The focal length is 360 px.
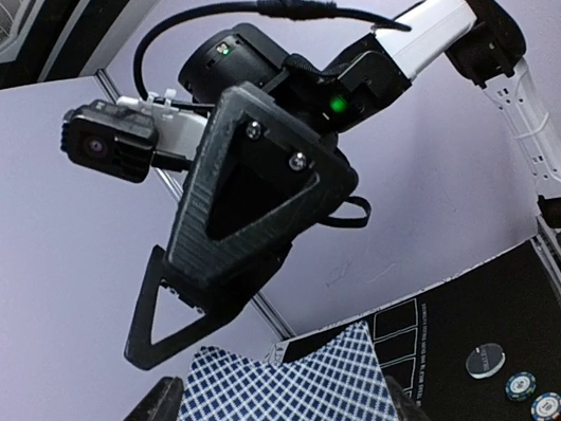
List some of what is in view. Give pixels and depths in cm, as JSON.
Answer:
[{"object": "deck", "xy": [290, 387], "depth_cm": 9.0}]

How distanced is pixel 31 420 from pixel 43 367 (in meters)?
0.102

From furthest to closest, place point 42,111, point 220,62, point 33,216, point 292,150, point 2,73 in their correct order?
1. point 2,73
2. point 42,111
3. point 33,216
4. point 220,62
5. point 292,150

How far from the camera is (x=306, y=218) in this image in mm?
124

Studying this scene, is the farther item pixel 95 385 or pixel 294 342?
pixel 294 342

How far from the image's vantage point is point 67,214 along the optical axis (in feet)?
2.277

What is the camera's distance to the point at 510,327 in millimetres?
451

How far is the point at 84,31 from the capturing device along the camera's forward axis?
2.030 m

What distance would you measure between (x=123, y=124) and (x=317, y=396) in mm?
150

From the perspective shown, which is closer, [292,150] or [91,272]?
[292,150]

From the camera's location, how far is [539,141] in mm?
374

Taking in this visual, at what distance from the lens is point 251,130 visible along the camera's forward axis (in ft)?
0.430

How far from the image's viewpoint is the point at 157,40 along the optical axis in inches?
32.33

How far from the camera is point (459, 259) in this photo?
2.457 ft

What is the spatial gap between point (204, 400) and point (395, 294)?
0.832 meters

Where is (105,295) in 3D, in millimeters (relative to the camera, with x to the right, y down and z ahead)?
(-364, 177, 677)

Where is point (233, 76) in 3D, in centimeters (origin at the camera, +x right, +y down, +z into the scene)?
(-3.1, -8.9, 22.7)

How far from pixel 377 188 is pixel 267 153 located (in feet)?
2.200
